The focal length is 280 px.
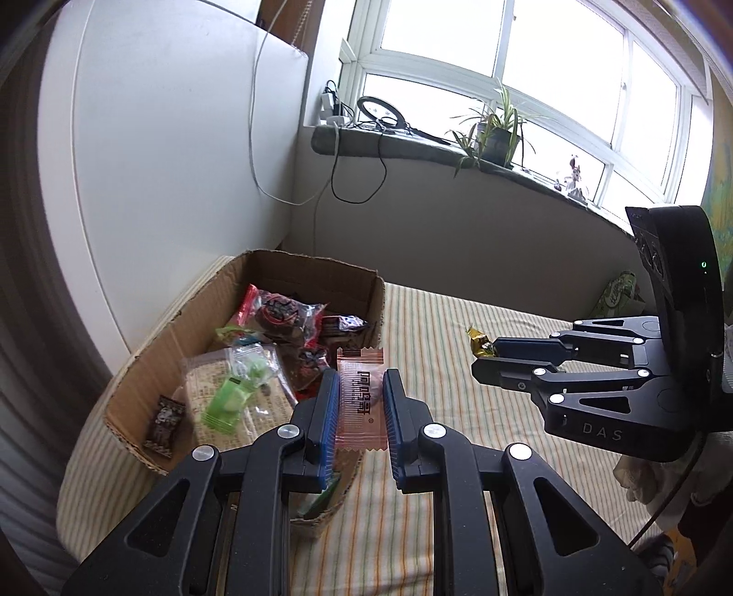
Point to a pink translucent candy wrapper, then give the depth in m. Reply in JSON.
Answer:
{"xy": [362, 403], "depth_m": 0.117}

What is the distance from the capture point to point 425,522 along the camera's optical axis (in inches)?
6.32

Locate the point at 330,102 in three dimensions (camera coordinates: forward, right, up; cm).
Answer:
(67.4, -8.8, 59.7)

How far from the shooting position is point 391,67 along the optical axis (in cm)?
101.4

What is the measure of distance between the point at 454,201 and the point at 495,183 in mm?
128

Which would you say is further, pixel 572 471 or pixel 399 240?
pixel 399 240

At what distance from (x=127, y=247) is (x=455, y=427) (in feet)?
1.22

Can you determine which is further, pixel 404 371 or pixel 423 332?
pixel 423 332

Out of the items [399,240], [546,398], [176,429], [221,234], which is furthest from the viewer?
[399,240]

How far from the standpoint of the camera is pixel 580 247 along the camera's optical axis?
69.3 cm

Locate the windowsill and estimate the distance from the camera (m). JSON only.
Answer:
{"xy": [412, 146], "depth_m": 0.626}

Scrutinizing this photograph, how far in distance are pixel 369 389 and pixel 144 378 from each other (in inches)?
7.06

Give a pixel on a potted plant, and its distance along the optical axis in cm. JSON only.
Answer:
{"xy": [497, 133], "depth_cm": 57.9}

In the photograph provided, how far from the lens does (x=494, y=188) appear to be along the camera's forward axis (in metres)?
0.65

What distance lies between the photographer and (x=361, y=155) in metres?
0.65

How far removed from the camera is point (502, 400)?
27.1 centimetres

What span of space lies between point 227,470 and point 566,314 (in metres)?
1.10

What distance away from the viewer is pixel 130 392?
0.15 m

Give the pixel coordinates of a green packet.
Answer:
[618, 293]

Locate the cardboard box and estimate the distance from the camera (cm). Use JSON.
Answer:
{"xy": [151, 348], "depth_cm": 17.6}

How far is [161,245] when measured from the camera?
0.27 metres

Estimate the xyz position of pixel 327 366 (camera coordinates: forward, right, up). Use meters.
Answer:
(0.229, -0.027, -0.051)
